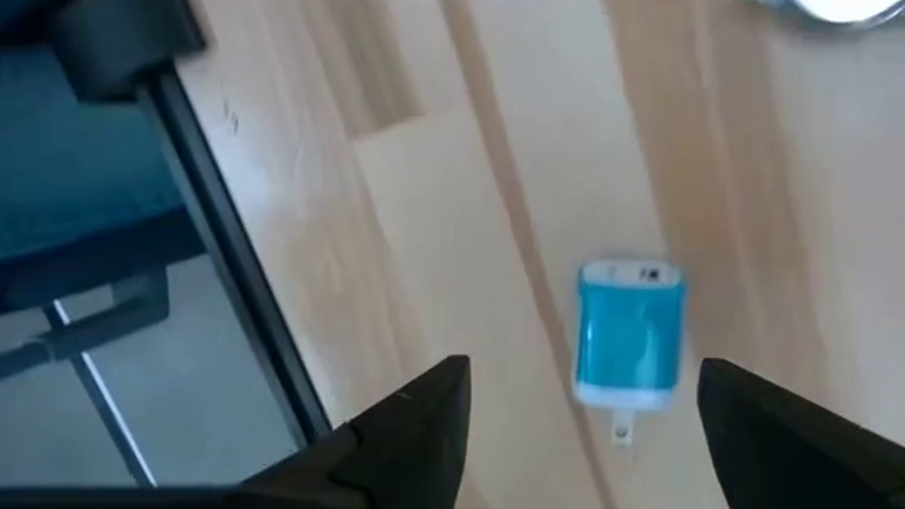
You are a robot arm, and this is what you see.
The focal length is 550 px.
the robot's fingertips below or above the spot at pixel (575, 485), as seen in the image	above
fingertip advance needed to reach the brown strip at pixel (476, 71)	72 millimeters
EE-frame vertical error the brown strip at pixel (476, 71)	up 59 millimeters
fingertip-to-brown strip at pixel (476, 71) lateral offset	left 28 millimeters
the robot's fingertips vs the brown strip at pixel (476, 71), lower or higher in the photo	lower
